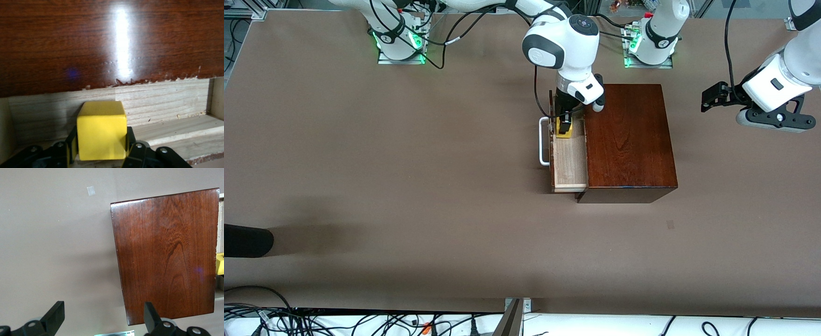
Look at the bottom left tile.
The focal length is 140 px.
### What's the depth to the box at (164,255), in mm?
346 millimeters, roughly.

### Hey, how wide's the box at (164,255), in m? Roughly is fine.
It measures about 0.25 meters.

